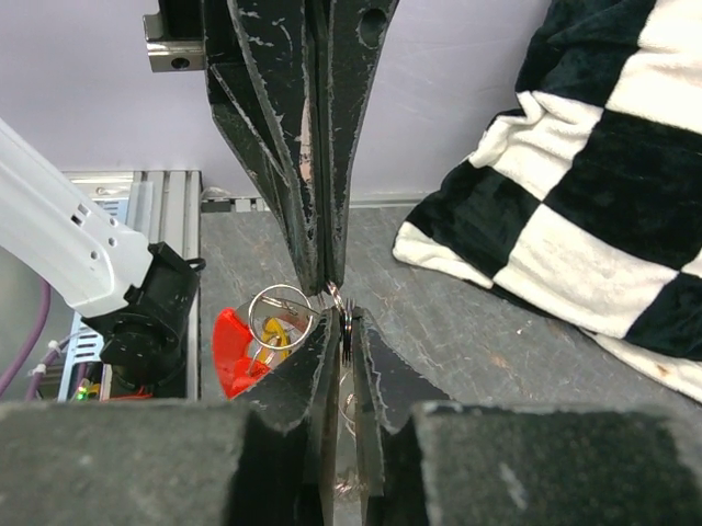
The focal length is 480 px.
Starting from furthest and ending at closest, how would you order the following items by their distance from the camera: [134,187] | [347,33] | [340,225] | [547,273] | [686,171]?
[134,187] → [547,273] → [686,171] → [340,225] → [347,33]

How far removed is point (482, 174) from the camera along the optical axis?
61.6 centimetres

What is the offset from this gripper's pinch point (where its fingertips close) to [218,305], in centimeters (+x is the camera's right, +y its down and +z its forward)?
(-15.0, 3.1, 39.6)

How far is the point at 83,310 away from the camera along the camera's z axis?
35.9 centimetres

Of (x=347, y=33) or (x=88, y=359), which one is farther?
(x=88, y=359)

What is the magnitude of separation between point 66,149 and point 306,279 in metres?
0.614

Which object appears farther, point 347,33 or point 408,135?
point 408,135

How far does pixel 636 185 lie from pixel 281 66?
48.4 cm

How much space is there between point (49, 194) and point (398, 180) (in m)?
0.542

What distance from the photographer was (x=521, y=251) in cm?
57.7

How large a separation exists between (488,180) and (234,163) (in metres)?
0.358

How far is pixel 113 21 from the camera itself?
0.522 m

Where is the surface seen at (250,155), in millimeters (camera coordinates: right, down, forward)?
(-35, -38, 165)

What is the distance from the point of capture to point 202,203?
66.6 cm

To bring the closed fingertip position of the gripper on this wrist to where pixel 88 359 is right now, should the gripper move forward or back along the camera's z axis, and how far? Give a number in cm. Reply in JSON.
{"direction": "forward", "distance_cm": 32.6}

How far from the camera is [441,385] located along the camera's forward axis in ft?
1.703

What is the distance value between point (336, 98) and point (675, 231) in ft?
1.638

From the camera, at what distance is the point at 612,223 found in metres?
0.508

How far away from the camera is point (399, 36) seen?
23.47 inches

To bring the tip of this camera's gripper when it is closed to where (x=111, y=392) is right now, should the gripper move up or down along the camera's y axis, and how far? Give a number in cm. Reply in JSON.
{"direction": "down", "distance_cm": 10.7}

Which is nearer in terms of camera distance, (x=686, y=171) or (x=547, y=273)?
(x=686, y=171)

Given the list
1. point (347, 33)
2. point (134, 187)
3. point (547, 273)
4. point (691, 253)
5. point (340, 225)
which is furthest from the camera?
point (134, 187)

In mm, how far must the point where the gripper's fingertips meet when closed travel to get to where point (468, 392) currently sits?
409

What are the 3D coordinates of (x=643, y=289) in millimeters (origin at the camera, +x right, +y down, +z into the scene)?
(324, 30, 522)

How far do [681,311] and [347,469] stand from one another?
411mm

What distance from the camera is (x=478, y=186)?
61.9 cm

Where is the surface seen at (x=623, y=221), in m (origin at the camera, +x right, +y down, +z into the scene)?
(0.291, -0.044, 0.502)
